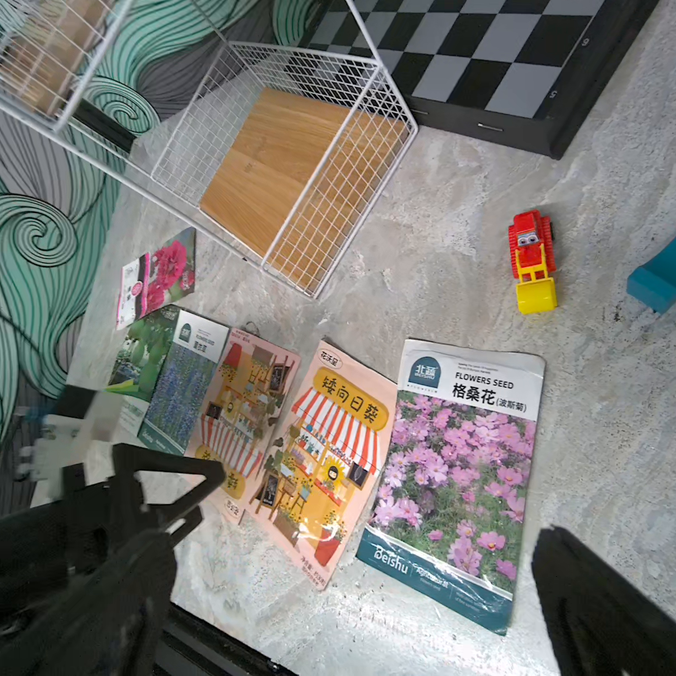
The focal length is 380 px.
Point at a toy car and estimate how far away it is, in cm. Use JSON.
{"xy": [529, 231], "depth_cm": 27.1}
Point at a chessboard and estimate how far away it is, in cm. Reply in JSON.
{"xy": [484, 62], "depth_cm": 31.9}
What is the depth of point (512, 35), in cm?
31.2
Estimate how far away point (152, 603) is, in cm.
9.2
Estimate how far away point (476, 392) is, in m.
0.291
